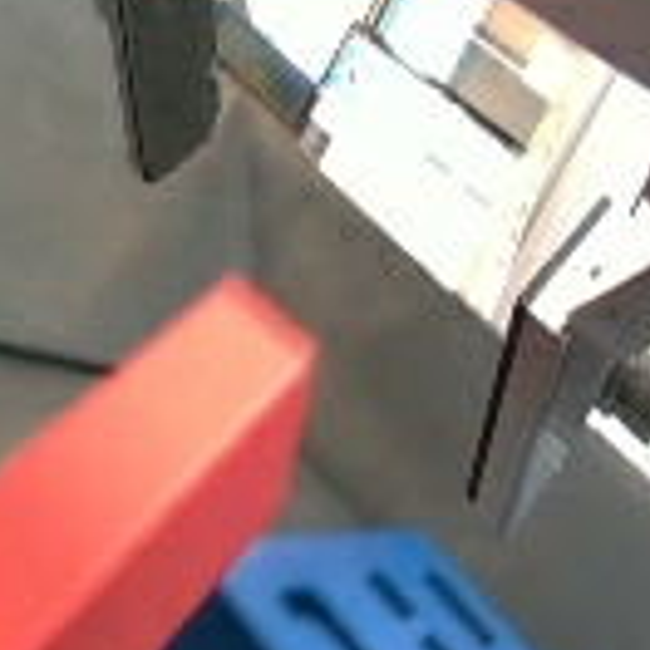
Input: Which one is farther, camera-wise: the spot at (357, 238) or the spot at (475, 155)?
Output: the spot at (475, 155)
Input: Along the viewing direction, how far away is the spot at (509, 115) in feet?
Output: 10.6ft
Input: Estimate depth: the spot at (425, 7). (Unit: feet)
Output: 11.5ft
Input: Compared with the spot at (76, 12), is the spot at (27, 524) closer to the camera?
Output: yes
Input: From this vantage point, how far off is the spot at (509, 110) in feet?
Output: 10.6ft
